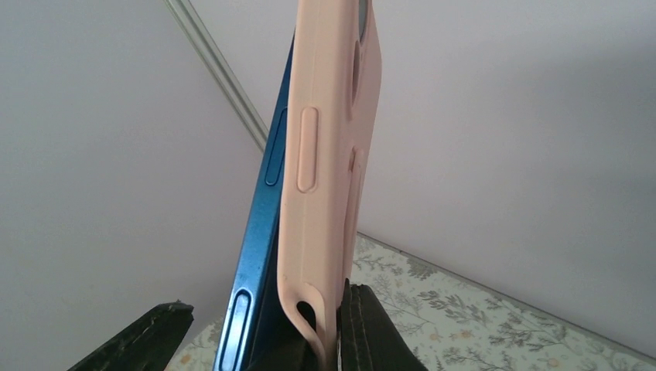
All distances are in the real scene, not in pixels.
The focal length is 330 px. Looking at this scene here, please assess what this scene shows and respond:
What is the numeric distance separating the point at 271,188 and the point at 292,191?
0.014 metres

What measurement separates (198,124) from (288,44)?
278 mm

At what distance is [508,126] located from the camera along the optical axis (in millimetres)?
282

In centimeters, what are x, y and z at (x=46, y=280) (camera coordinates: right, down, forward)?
(-46.2, 15.1, 53.7)

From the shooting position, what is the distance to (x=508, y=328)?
0.413 metres

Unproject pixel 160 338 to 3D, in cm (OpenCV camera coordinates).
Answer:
(-4.4, 3.9, 8.7)

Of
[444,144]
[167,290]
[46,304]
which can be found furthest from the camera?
[167,290]

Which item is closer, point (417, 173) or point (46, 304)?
point (417, 173)

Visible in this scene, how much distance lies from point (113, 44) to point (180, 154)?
0.203 m

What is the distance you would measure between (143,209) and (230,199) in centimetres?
16.3

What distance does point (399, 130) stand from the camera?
0.388 metres

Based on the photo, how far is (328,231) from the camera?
0.202 feet

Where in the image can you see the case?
(325, 154)

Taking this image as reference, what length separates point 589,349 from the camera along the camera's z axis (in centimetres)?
35.9

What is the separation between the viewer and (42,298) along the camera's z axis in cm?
53.8

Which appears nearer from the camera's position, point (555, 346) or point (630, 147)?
point (630, 147)

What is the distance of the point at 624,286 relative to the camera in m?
0.305

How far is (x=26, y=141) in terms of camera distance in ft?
1.608
